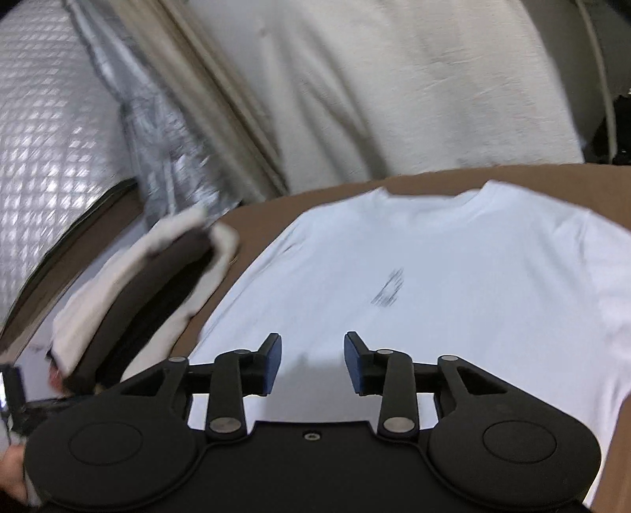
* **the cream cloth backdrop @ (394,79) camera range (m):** 0.458
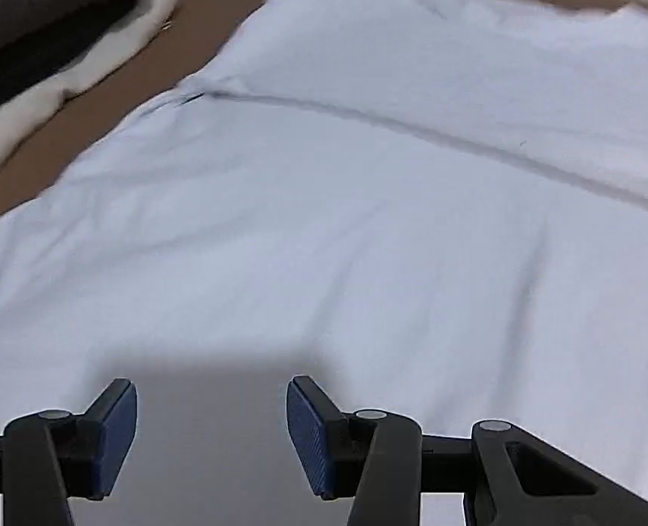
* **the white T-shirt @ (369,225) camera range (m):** 0.282
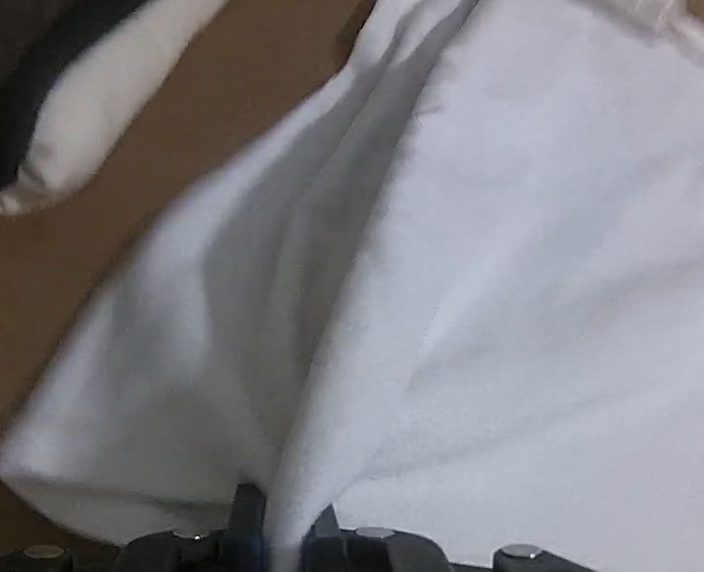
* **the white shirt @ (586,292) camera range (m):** 0.280
